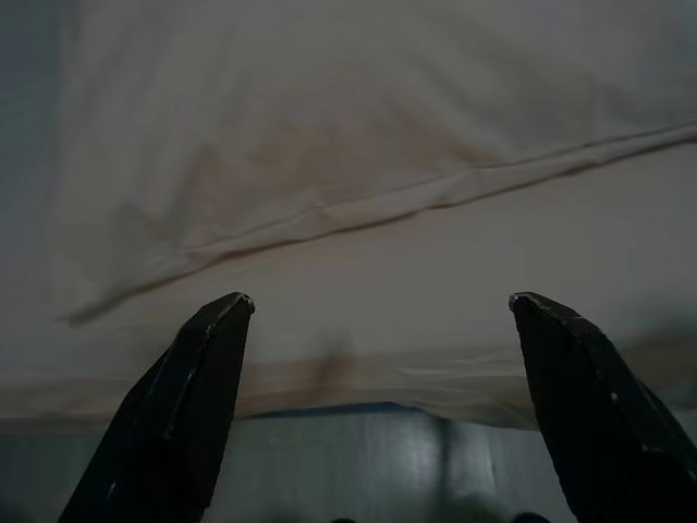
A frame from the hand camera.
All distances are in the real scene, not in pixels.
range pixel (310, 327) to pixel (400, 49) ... 0.16 m
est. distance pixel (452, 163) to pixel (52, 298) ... 0.27 m
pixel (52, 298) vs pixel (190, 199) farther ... pixel (52, 298)
